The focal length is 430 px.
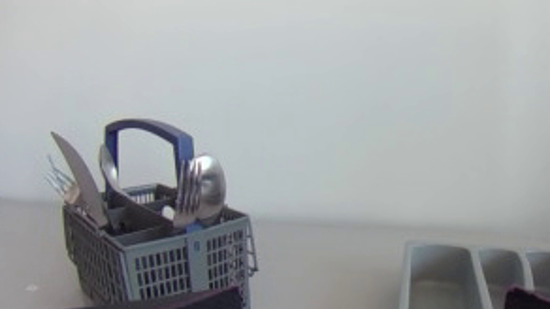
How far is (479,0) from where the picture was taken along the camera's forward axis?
2.271ft

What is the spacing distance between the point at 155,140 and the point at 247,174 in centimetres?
20.9

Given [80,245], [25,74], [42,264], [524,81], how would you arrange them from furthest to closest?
[25,74] > [524,81] > [42,264] > [80,245]

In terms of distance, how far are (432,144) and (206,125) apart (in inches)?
17.08

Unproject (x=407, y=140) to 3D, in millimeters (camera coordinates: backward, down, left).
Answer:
(-761, -28, -242)

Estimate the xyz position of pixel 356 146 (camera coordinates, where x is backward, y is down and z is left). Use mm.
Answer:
(-782, -16, -151)

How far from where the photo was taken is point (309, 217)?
2.696 feet

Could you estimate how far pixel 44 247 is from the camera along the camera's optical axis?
0.66 metres

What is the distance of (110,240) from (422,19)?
0.63 meters

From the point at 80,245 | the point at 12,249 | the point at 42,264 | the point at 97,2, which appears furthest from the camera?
the point at 97,2

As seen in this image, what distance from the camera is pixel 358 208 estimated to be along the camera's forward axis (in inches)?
31.48

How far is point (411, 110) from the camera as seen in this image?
29.57 inches

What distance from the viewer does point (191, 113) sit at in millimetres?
840

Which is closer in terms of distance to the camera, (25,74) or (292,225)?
(292,225)

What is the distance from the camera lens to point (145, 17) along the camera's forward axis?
2.726 ft

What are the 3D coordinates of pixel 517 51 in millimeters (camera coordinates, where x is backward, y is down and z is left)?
(-691, -202, -439)

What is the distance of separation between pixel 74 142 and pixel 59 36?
24.3 centimetres

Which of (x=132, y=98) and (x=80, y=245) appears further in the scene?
(x=132, y=98)

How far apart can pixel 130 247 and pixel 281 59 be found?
51.9 cm

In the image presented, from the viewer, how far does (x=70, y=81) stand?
0.89 metres

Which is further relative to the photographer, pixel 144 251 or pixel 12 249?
pixel 12 249

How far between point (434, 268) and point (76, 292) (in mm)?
480

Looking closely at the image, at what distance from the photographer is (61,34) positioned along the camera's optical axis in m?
0.88
